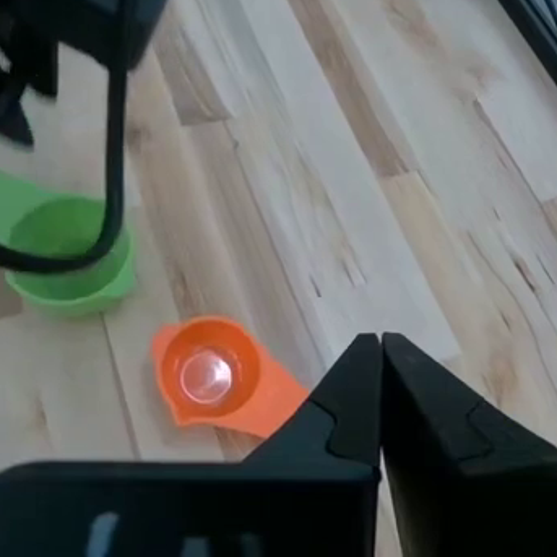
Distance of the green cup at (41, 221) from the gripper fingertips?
301 millimeters
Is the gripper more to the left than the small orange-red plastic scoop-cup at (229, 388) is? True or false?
false
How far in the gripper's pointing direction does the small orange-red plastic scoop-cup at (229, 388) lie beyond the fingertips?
176 millimeters
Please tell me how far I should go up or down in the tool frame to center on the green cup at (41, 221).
down by 34 millimeters
